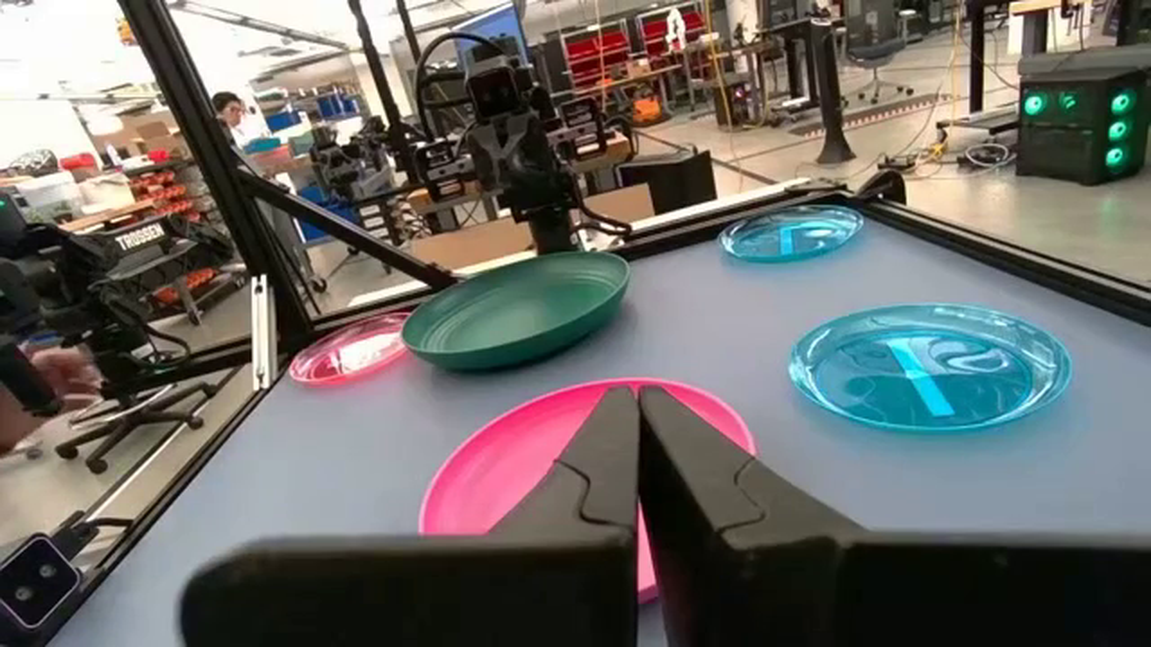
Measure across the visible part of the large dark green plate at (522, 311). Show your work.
Physical span ≈ 24.0 cm
Opposite edges: (411, 348), (628, 276)
Apparent span = √((628 − 411)² + (348 − 276)²) = 229 px
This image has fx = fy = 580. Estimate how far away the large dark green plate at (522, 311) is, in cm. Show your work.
Depth = focal length × physical span / apparent span = 580 × 24.0 / 229 = 60.8 cm
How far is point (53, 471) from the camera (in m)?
2.514
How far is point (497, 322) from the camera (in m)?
0.659
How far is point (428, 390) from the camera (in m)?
0.552
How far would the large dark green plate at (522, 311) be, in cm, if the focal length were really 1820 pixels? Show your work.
Depth = focal length × physical span / apparent span = 1820 × 24.0 / 229 = 190.7 cm
